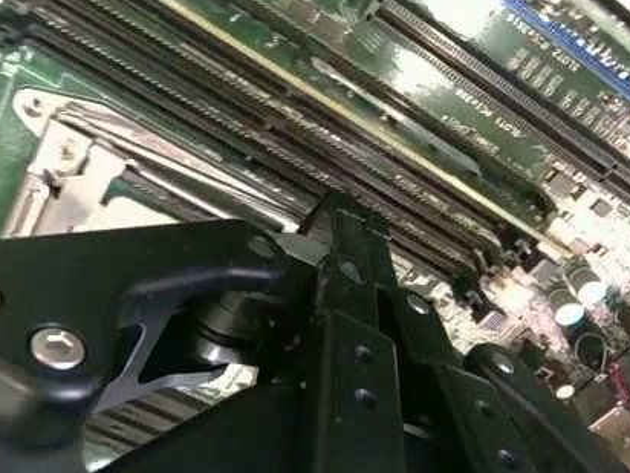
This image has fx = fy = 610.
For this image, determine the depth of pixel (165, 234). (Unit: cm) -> 10.3 cm
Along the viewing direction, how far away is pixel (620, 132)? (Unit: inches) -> 6.4 in
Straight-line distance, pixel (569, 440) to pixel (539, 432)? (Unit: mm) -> 5 mm
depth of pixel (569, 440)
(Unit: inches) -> 4.1 in
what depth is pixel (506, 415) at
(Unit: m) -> 0.095 m
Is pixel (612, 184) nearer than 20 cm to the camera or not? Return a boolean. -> true
